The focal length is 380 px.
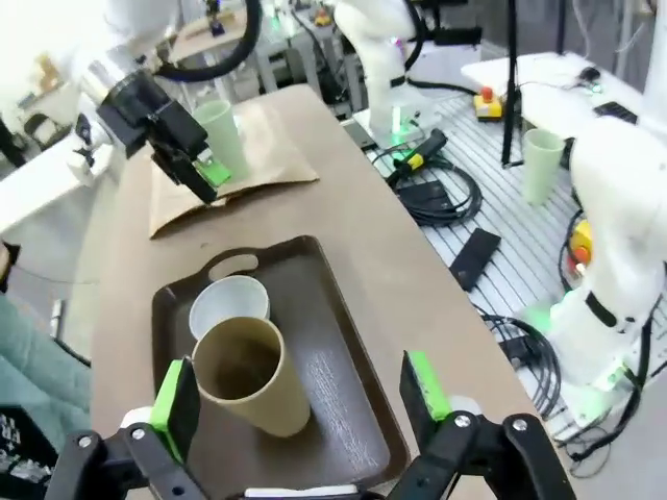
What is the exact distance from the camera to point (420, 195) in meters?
0.84

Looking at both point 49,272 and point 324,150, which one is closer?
point 324,150

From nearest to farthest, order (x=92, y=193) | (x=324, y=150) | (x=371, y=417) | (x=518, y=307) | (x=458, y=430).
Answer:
(x=458, y=430) < (x=371, y=417) < (x=518, y=307) < (x=324, y=150) < (x=92, y=193)

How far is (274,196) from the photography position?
724mm

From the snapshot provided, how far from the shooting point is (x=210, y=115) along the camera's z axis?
708 mm

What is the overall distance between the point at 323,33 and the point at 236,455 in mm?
2417

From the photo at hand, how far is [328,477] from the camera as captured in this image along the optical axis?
37.4 centimetres

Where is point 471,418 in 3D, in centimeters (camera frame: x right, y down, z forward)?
(4.2, 4.6, 9.6)

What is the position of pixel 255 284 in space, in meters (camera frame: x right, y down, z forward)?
(-0.096, 0.037, 0.510)

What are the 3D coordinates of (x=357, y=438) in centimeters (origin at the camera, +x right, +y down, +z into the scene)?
(3.7, 20.6, 40.0)

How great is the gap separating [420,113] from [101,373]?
39.55 inches

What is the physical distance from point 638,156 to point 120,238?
0.90 metres

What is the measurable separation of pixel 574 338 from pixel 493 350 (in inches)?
6.04

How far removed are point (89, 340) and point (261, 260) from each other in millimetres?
1656

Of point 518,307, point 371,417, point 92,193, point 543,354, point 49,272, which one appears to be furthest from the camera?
point 92,193

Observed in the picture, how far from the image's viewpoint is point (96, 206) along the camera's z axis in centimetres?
260.1

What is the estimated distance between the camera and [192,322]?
1.584 ft

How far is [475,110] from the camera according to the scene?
3.530ft

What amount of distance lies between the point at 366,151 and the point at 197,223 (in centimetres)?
53.2

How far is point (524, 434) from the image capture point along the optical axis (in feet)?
0.28

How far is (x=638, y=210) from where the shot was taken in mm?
284

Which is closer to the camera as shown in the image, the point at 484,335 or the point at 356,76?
the point at 484,335

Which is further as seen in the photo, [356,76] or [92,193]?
[92,193]
